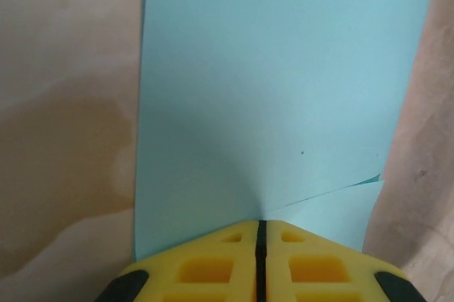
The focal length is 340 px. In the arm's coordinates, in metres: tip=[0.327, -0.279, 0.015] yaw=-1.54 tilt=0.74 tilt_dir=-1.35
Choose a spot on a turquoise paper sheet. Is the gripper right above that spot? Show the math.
Turquoise paper sheet: pixel (281, 77)
Going straight down, the gripper lands at: (257, 233)
Gap right in the image ≈ 0.007 m
Gap up in the image ≈ 0.045 m
Image right, in the arm's axes = (cos(yaw), sin(yaw)) = (cos(-1.54), sin(-1.54)) = (0.031, -1.000)
Image up, in the arm's axes = (-sin(yaw), cos(yaw)) = (1.000, 0.031)
Move = gap right * image right + gap up * image up = 0.007 * (0.031, -1.000) + 0.045 * (1.000, 0.031) = (0.045, -0.006) m
New position = tip + move = (0.327, -0.279) + (0.045, -0.006) = (0.372, -0.285) m
Length of the move = sqrt(0.045^2 + (-0.006)^2) = 0.045 m
Lined up (within 0.02 m)? 0.045 >= 0.02, so no
